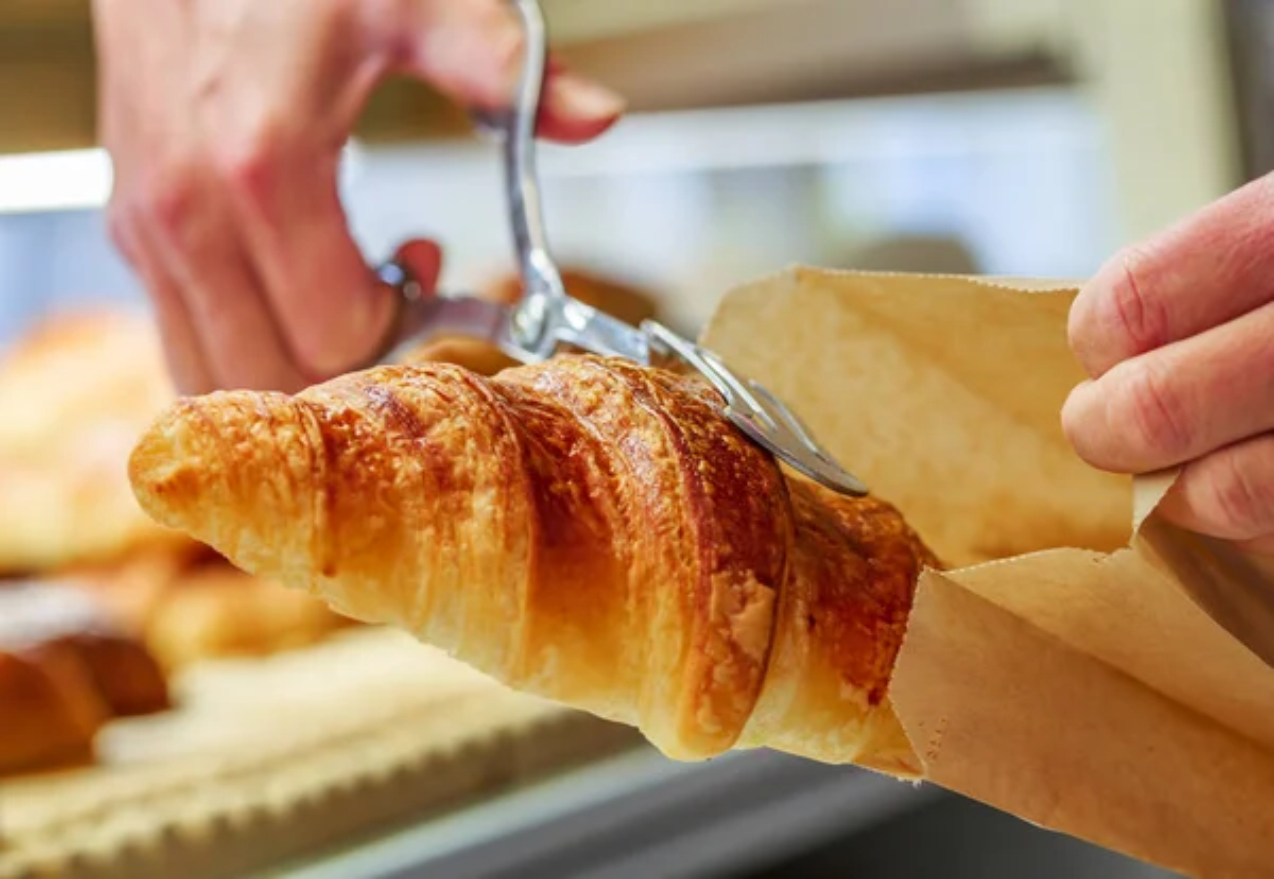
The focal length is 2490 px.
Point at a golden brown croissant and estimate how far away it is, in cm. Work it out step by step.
Position in the image: (563, 542)
Edges: (156, 427), (901, 638)
Apparent size = √((901 - 156)² + (638 - 427)²) = 774 px
Physical size ≈ 13.0 cm
Distance from the camera = focal length · physical size / apparent size = 2490 · 13.0 / 774 = 41.8 cm
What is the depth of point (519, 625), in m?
0.416
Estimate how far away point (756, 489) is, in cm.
42.5
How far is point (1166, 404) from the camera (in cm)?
40.6
